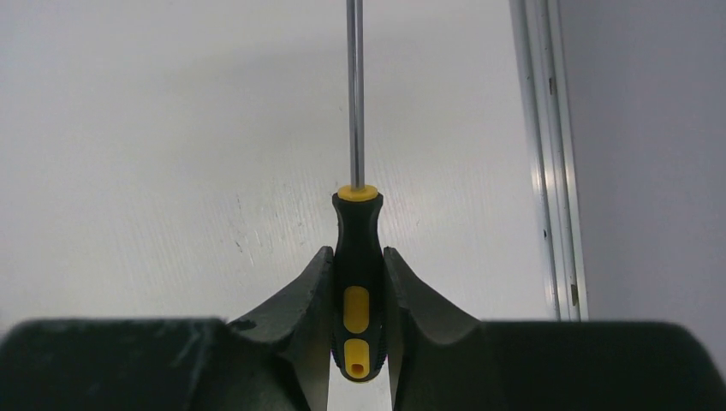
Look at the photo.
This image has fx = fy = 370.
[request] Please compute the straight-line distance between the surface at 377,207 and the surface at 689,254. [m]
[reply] 0.293 metres
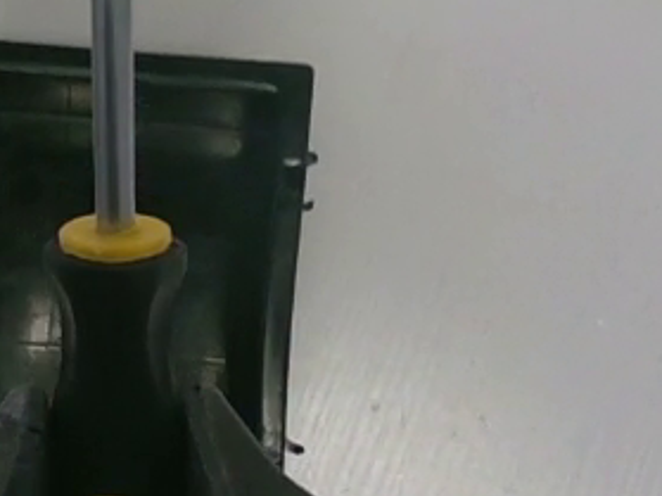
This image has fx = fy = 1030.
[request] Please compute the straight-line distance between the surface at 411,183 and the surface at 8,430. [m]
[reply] 0.294 metres
